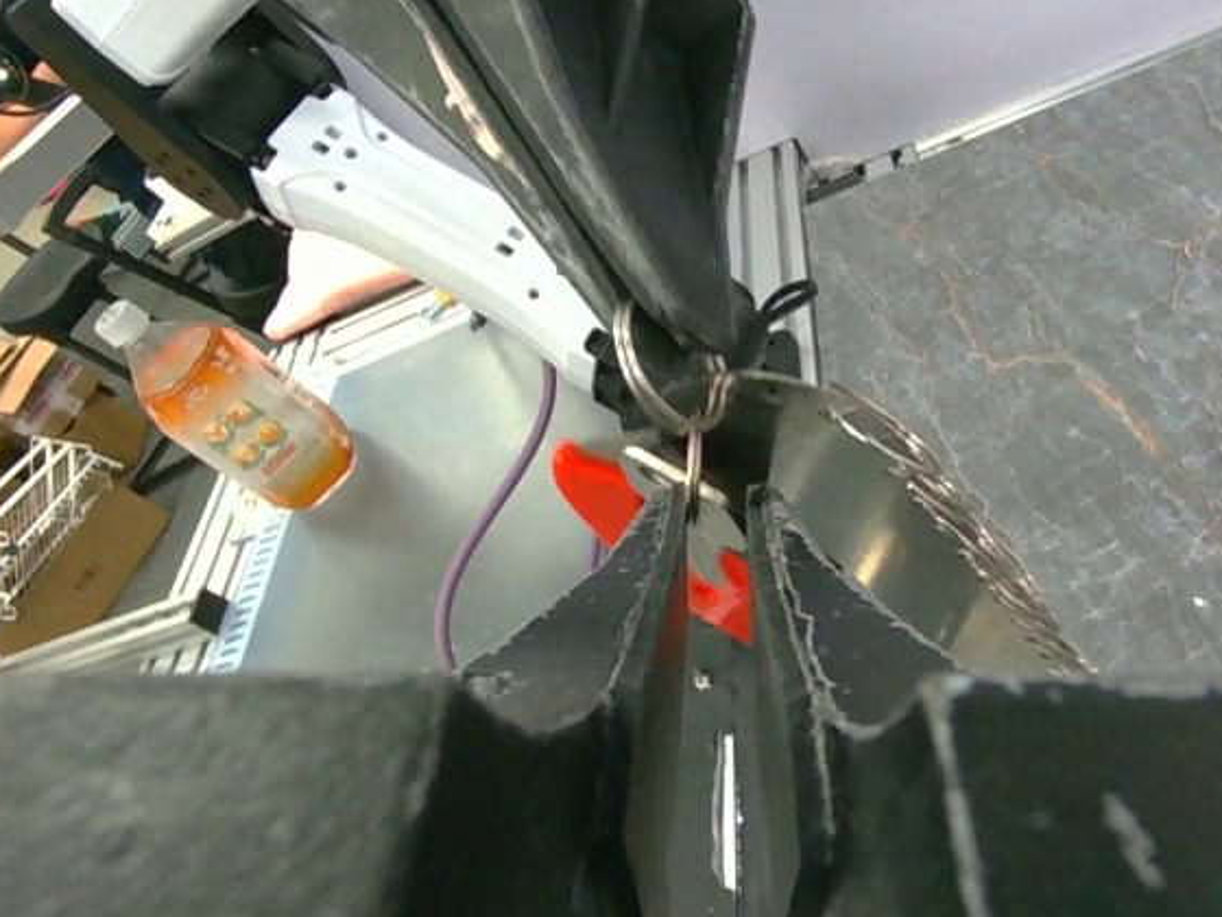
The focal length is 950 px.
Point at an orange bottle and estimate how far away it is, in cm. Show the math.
Pixel: (219, 398)
Edges: (105, 312), (338, 486)
Span in pixels = √((338 - 105)² + (486 - 312)²) = 291 px
Real span ≈ 20.3 cm
Depth = focal length × real span / span in pixels = 950 × 20.3 / 291 = 66.3 cm
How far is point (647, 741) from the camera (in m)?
0.08
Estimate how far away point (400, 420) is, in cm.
77.9
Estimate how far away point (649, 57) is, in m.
0.17
